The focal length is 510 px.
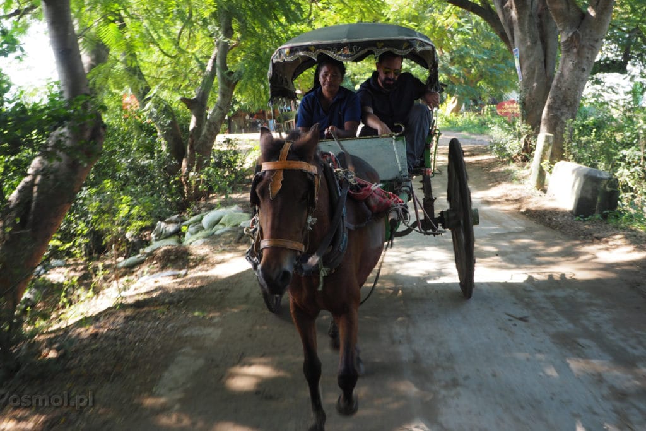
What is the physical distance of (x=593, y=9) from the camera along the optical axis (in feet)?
31.2

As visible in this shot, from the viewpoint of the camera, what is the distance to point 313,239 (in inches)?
115

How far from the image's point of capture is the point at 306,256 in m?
2.80

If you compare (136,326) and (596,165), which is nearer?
(136,326)

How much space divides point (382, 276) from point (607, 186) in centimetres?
409

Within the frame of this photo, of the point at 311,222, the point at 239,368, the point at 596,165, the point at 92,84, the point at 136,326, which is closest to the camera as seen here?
the point at 311,222

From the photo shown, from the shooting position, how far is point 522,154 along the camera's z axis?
13.2 meters

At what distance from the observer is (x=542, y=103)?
1241cm

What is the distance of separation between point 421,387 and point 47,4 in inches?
180

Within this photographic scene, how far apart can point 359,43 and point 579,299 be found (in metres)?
3.33

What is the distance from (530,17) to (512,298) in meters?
9.26

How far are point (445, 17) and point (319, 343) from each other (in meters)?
13.4

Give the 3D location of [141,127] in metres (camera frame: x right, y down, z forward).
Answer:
(-4.06, -1.96, 11.30)

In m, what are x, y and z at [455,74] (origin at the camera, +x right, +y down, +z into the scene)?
(6.95, -7.39, 26.55)

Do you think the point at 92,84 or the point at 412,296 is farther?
the point at 92,84

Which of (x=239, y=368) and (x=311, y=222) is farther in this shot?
(x=239, y=368)

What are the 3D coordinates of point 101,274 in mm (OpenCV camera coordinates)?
(-3106, 824, 7094)

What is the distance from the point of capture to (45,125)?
13.3ft

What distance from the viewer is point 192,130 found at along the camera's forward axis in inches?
443

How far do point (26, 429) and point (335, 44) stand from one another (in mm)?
4065

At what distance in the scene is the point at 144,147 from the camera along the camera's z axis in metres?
10.6

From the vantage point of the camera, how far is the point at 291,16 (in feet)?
24.1

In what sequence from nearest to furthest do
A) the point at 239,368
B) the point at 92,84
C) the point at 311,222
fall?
1. the point at 311,222
2. the point at 239,368
3. the point at 92,84
